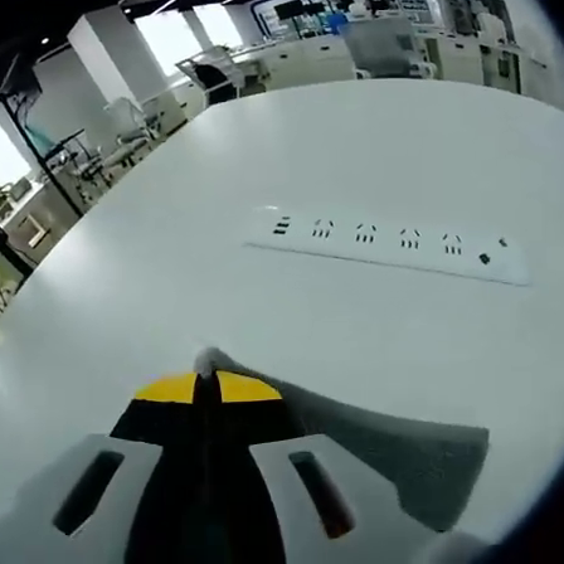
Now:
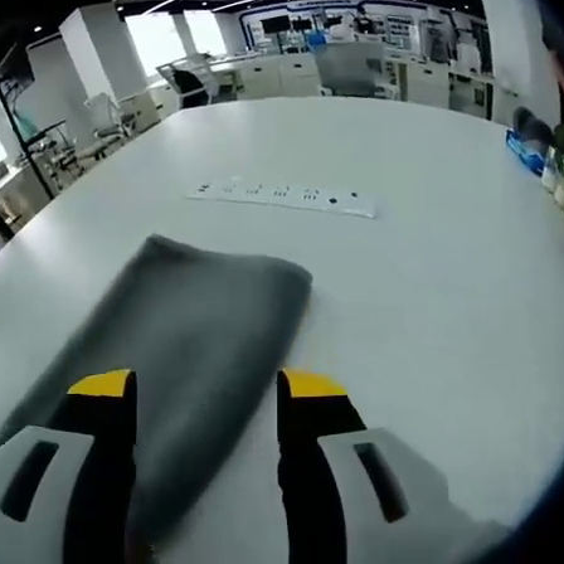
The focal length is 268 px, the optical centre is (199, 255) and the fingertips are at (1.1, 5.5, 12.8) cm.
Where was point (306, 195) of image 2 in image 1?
[447, 246]
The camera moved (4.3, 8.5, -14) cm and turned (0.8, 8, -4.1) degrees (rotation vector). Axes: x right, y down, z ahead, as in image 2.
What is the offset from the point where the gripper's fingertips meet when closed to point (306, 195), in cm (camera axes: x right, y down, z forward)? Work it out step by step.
Match in image 1: (447, 246)
Lens distortion: too large to triangulate
Depth ≈ 31.7 cm
Right of the camera ≈ 13.7 cm
Down from the camera ≈ -7.7 cm
Offset = (right, down, depth) - fingertips = (13.7, -7.7, 31.7) - (1.1, 5.5, 12.8) = (12.6, -13.2, 18.9) cm
Between the fingers? no
